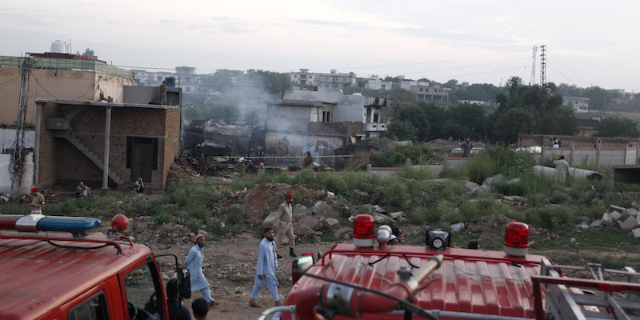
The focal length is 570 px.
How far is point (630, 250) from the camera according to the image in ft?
44.6

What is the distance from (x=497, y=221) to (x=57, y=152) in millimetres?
17891

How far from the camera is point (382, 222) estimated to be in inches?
609

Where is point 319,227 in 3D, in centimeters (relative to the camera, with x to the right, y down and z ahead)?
(-1, 179, 1514)

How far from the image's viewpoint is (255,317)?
9031mm

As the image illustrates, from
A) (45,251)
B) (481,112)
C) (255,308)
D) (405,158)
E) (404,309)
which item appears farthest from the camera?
(481,112)

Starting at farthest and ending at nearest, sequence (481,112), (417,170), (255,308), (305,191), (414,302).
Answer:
(481,112) → (417,170) → (305,191) → (255,308) → (414,302)

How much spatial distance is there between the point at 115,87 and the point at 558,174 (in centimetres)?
2404

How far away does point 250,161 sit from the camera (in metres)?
31.5

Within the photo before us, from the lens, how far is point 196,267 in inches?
340

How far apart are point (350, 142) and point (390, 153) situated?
44.6 feet

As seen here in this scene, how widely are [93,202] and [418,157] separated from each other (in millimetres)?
15869

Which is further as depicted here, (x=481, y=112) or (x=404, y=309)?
(x=481, y=112)

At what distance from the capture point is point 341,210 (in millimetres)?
16453

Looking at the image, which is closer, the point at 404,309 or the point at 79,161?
the point at 404,309

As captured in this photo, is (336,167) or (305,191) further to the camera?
(336,167)

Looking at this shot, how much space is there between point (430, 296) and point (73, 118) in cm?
2236

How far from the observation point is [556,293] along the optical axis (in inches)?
129

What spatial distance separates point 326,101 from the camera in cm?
5159

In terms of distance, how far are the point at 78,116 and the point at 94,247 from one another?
67.7 feet

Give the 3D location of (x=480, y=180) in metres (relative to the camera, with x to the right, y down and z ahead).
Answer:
(6.06, 0.77, 21.55)

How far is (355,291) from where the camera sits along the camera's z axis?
2172 mm

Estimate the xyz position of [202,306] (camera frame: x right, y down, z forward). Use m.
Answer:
(-1.18, 1.47, 5.71)
